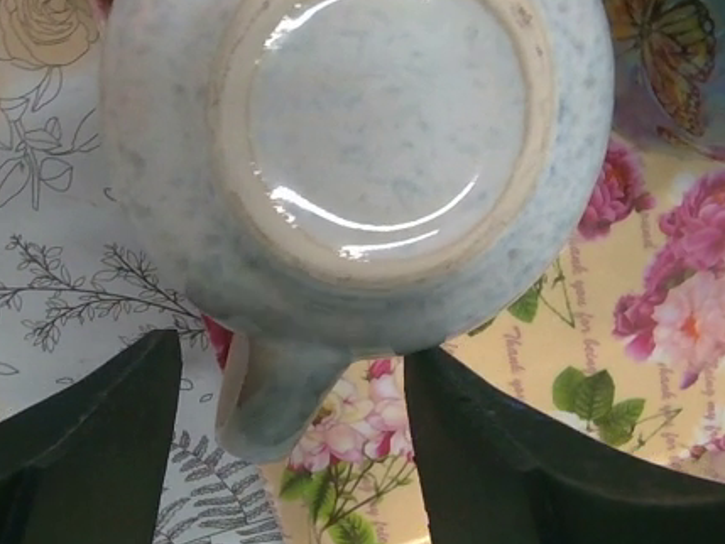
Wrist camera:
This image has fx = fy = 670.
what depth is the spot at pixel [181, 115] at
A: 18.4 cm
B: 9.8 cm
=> B
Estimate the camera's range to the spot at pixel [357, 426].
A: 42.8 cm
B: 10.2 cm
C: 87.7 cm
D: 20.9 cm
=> D
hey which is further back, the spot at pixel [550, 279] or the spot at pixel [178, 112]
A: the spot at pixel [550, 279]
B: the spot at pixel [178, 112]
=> A
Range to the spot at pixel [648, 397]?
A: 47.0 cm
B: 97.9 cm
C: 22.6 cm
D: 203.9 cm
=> C
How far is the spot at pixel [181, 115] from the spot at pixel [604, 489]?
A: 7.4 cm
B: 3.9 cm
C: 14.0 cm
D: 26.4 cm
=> A
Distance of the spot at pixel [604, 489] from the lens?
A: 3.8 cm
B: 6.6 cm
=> B
